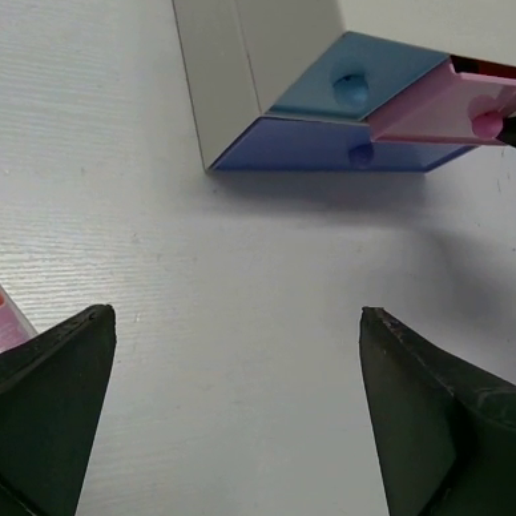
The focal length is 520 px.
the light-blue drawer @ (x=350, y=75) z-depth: 277 millimeters.
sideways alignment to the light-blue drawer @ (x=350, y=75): Right 56 millimeters.
